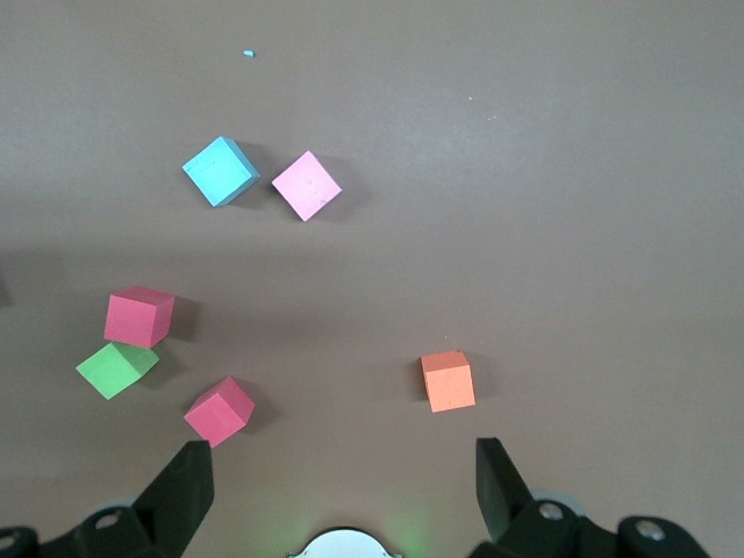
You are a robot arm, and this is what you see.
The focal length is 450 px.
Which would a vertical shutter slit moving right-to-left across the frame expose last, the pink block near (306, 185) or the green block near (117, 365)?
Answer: The green block
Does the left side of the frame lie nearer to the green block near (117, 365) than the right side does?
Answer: Yes
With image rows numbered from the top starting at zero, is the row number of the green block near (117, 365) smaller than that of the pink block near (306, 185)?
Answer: No
